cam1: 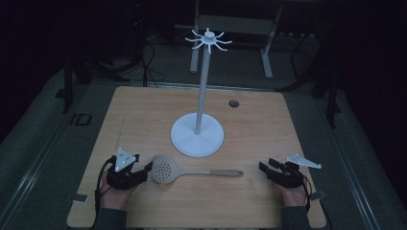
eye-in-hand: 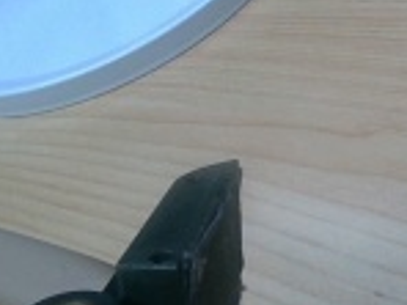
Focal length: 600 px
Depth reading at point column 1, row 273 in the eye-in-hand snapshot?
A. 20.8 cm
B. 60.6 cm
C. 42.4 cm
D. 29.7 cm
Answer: A. 20.8 cm
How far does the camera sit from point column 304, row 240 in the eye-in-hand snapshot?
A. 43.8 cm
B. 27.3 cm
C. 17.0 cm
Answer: C. 17.0 cm
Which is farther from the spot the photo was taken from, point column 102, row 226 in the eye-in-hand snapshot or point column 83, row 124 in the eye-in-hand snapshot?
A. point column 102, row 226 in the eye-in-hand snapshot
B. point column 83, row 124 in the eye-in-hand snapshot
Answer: B. point column 83, row 124 in the eye-in-hand snapshot
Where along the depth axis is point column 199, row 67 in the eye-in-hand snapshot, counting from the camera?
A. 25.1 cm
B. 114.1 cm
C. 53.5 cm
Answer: A. 25.1 cm
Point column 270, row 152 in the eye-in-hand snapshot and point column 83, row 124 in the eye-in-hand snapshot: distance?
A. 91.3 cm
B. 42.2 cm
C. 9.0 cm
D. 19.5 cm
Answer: C. 9.0 cm
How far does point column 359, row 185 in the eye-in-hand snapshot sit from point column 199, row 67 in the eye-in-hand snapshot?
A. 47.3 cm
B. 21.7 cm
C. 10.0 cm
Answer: C. 10.0 cm
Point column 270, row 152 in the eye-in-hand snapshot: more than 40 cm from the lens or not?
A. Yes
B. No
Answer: B. No
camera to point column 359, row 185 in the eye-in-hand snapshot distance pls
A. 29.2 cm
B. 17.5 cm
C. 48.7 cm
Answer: B. 17.5 cm
